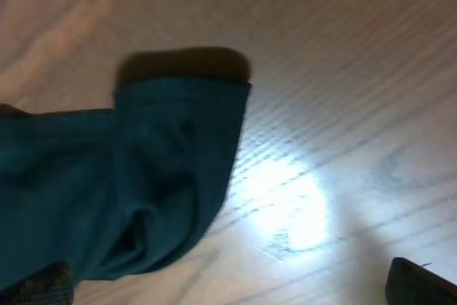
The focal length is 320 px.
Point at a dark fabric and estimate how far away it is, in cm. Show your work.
Position in the image: (102, 181)
Opposite edges: (58, 113), (100, 278)
Apparent span = sqrt((100 - 58)^2 + (278 - 113)^2) = 170 px
Real span ≈ 13.3 cm
Depth = focal length * real span / apparent span = 320 * 13.3 / 170 = 25.0 cm
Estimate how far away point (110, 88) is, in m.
0.214
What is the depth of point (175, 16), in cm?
19.0
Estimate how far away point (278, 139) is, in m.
0.220
